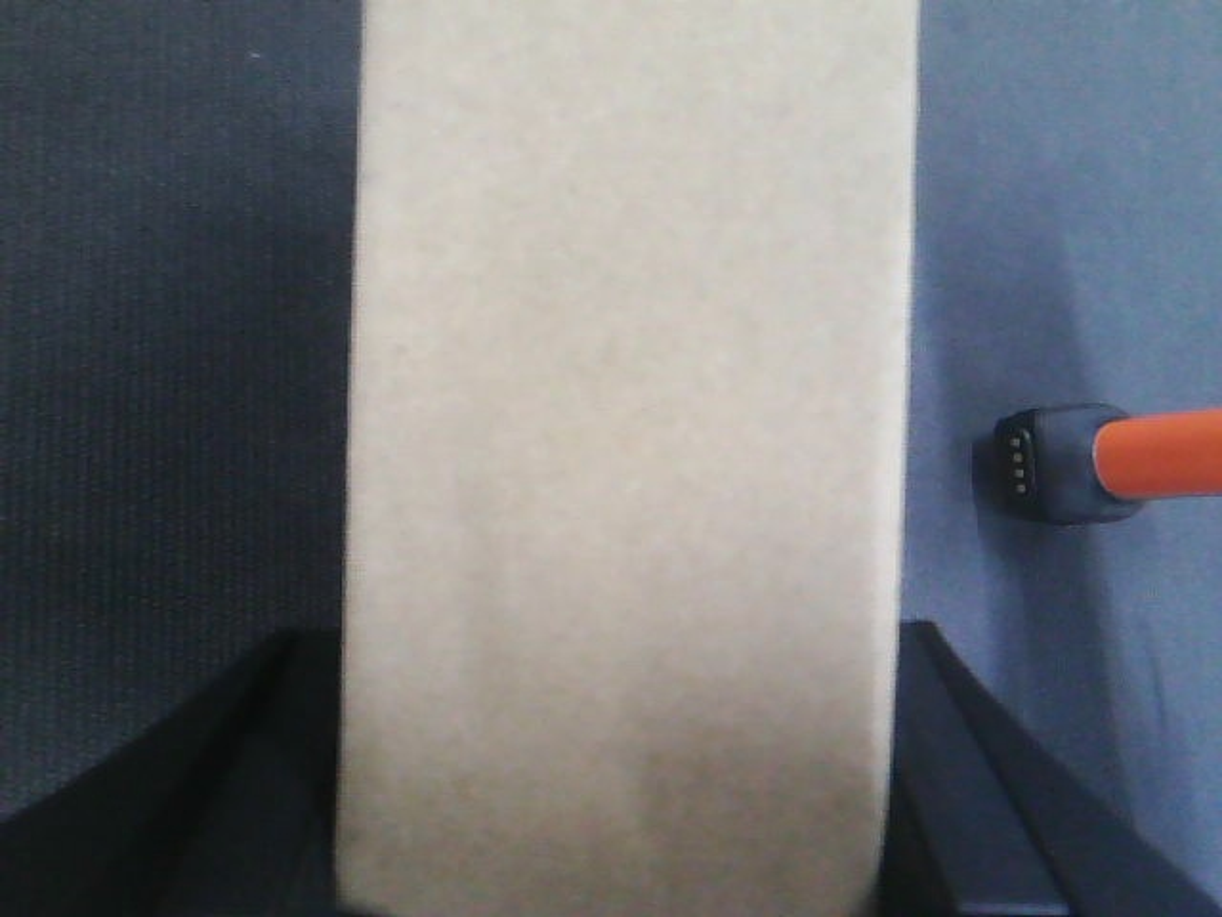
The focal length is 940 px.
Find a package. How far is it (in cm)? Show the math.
Position in the image: (621, 440)
Endpoints: (348, 449), (903, 465)
Size in pixels = sqrt((903 - 348)^2 + (465 - 449)^2) = 555 px
Physical size: about 4.3 cm
Distance from the camera = focal length * physical size / size in pixels = 940 * 4.3 / 555 = 7.3 cm
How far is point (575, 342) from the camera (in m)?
0.070
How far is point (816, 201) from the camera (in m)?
0.072
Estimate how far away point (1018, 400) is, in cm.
36.8
